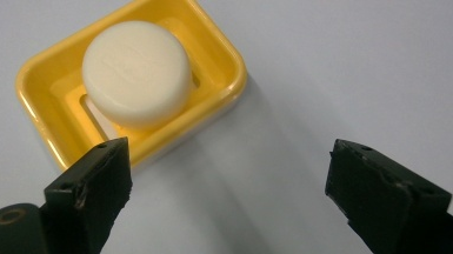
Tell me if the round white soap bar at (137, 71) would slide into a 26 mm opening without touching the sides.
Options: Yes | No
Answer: No
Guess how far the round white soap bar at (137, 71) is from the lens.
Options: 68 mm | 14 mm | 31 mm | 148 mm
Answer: 148 mm
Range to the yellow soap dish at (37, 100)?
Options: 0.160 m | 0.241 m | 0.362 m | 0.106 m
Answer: 0.160 m
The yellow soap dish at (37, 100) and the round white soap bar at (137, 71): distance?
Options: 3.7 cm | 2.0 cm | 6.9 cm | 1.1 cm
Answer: 6.9 cm
